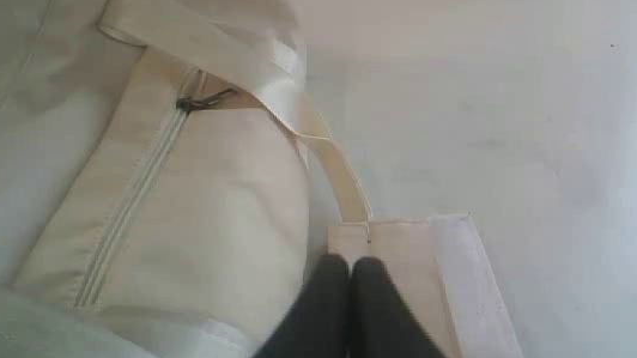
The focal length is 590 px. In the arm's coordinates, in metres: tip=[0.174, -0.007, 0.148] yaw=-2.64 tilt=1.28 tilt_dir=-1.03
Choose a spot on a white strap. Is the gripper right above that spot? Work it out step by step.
White strap: at (140, 16)
Where the gripper would land: below the image
Gap right in the image ≈ -0.126 m
Gap up in the image ≈ 0.246 m
Image right, in the arm's axes = (cos(yaw), sin(yaw)) = (cos(-2.64), sin(-2.64)) = (-0.877, -0.481)
Image up, in the arm's axes = (-sin(yaw), cos(yaw)) = (0.481, -0.877)
Move = gap right × image right + gap up × image up = -0.126 × (-0.877, -0.481) + 0.246 × (0.481, -0.877) = (0.229, -0.155) m
New position = tip + move = (0.174, -0.007) + (0.229, -0.155) = (0.403, -0.162) m
Length of the move = √(0.229² + (-0.155)²) = 0.277 m
Lined up (within 0.02 m)? 0.277 ≥ 0.02, so no
